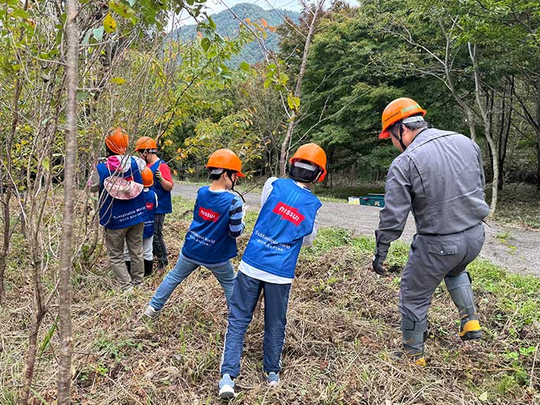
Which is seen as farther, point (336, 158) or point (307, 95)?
point (336, 158)

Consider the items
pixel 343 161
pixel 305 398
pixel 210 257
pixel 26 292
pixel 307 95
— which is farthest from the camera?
pixel 343 161

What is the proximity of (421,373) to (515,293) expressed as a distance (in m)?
1.99

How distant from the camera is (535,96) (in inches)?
588

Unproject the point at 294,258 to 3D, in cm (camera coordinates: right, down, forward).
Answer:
(17, 39, 249)

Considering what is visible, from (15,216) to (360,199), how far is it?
1206cm

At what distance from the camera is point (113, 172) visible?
11.8ft

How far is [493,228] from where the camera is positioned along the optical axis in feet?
29.7

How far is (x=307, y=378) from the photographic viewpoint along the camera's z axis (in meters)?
2.50

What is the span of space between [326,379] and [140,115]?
282 cm

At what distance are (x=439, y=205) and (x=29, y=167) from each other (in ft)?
8.27

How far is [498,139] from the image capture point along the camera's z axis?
63.1 feet

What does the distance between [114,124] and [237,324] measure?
6.68 ft

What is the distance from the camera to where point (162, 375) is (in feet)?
8.07

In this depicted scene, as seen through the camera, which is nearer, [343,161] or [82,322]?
[82,322]

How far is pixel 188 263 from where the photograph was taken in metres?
2.97

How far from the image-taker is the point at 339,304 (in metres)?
3.66

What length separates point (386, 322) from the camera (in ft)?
11.2

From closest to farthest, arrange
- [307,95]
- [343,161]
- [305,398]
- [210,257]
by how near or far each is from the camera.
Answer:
1. [305,398]
2. [210,257]
3. [307,95]
4. [343,161]

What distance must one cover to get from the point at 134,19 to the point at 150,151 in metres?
2.93

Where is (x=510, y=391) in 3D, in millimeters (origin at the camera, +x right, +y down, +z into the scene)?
(1640, 1292, 2459)

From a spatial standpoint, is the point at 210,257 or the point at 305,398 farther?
the point at 210,257

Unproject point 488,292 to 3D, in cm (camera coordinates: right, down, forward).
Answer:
(230, 95, 379)
